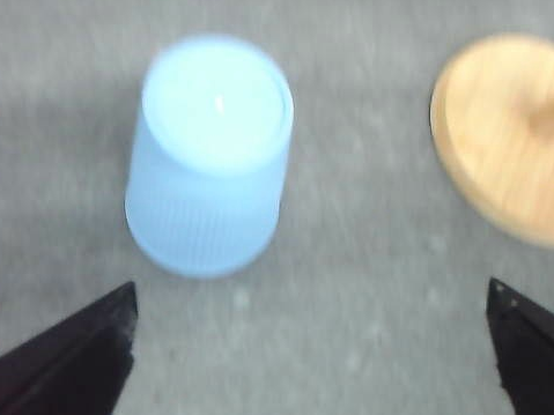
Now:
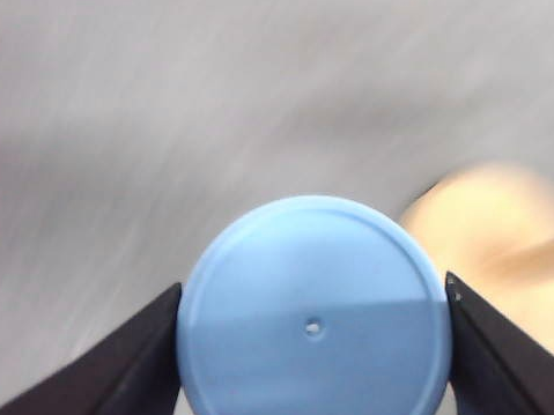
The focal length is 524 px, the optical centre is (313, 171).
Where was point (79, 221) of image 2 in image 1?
[118, 34]
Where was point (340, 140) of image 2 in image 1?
[377, 2]
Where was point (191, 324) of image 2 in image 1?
moved
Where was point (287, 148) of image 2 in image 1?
[322, 2]
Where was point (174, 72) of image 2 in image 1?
out of view
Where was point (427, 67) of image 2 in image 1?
out of view
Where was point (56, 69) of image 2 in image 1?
out of view
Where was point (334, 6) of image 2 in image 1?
out of view
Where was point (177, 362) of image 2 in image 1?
on the gripper
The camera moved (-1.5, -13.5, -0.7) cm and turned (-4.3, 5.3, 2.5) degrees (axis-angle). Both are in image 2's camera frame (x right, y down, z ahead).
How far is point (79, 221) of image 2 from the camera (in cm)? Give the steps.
Same point in image 1: (118, 34)
Lens distortion: small
Corrected for the turn = (118, 34) rotated by (4.3, -5.3, -2.5) degrees = (48, -5)
Disparity in y = -5 − 221 = -226 px
Pixels from centre = -5 − 171 = -176 px
Depth = (focal length × move down − pixels from centre × move ahead) / disparity = (524 × (-13.5) − (-176) × (-0.7)) / (-226) = (-7074 − 123.2) / (-226) = -7197.2 / (-226) = 31.8 cm
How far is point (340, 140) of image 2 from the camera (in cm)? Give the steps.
Same point in image 1: (377, 2)
Lens distortion: small
Corrected for the turn = (377, 2) rotated by (4.3, -5.3, -2.5) degrees = (321, -43)
Disparity in y = -43 − 140 = -183 px
Pixels from centre = -43 − 171 = -214 px
Depth = (focal length × move down − pixels from centre × move ahead) / disparity = (524 × (-13.5) − (-214) × (-0.7)) / (-183) = (-7074 − 149.8) / (-183) = -7223.8 / (-183) = 39.5 cm
